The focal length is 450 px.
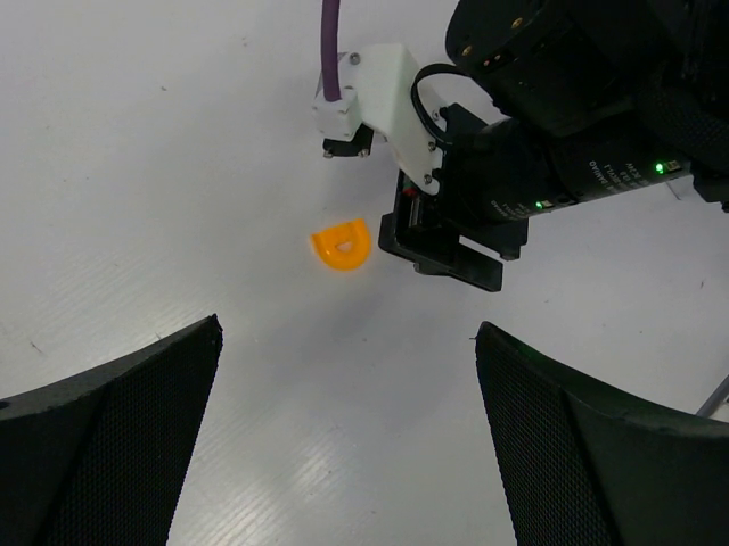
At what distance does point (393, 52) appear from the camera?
21.4cm

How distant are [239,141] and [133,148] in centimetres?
8.4

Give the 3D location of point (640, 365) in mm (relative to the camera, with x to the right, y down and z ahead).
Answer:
(282, 91, 447)

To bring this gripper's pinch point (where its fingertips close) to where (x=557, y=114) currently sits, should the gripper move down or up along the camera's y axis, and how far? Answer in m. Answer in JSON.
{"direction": "up", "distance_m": 0.081}

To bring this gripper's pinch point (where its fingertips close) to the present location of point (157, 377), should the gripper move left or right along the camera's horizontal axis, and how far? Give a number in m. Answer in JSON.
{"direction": "left", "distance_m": 0.043}

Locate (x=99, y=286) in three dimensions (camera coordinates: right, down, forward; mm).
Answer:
(-203, 8, 341)

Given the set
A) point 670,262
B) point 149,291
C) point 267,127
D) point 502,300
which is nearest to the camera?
point 149,291

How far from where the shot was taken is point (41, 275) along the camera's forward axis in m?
0.333

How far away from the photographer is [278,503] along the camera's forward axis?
0.353 meters

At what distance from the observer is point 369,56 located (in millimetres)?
216

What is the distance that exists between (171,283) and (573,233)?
0.380 meters

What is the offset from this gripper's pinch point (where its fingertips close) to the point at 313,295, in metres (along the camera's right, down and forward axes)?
(-0.036, -0.001, 0.229)

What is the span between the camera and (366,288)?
15.35 inches

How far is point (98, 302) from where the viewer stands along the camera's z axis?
1.115 ft

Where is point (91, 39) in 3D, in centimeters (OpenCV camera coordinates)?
(-22.3, -19.5, 36.2)

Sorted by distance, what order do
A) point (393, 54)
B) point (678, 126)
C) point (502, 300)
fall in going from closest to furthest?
point (678, 126) → point (393, 54) → point (502, 300)

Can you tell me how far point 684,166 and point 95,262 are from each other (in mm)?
376

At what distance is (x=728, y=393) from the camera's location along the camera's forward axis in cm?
46.7

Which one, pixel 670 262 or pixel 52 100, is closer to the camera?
pixel 52 100

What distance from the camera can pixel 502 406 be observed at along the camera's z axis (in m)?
0.119

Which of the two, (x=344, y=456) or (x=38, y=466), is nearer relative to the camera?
(x=38, y=466)

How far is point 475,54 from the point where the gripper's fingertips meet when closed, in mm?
108

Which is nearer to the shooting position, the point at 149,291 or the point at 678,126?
the point at 678,126

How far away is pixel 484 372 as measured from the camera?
0.137m

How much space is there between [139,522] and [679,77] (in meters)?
0.201

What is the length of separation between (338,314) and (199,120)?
202 mm

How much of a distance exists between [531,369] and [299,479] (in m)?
0.309
